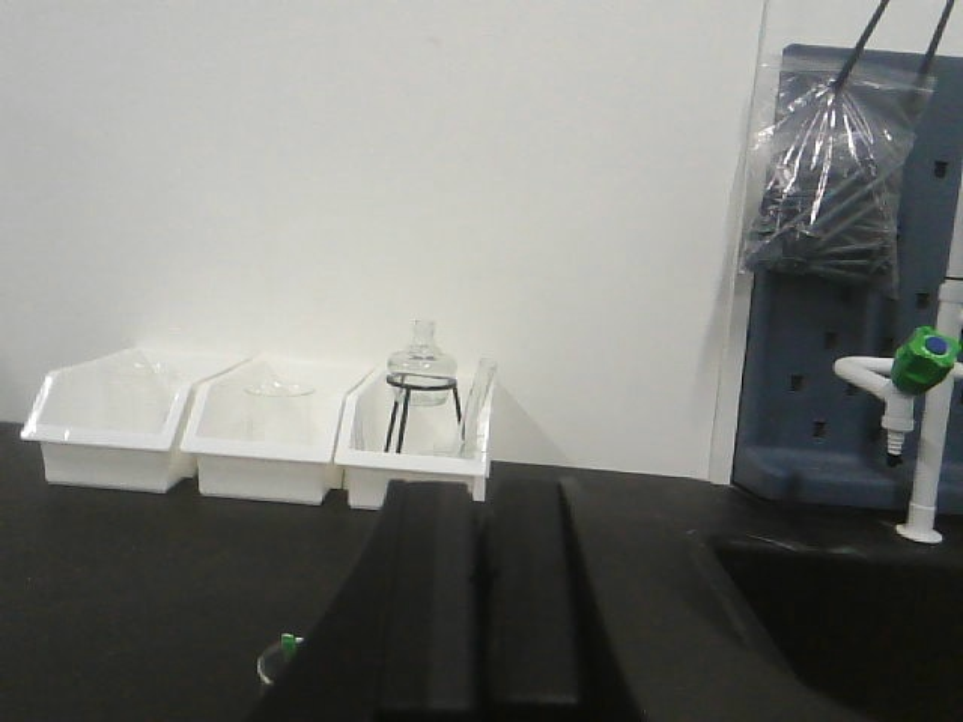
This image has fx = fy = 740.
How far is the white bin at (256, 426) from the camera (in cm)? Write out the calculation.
Real size ≈ 15.1 cm
Edges: (189, 420), (336, 435)
Size in the image = √((336 − 189)² + (435 − 420)²) = 148 px
Distance from the camera = focal length × real size ÷ size in the image = 740 × 15.1 ÷ 148 = 75.5 cm
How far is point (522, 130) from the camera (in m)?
0.92
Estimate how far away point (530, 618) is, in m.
0.08
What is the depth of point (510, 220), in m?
0.94
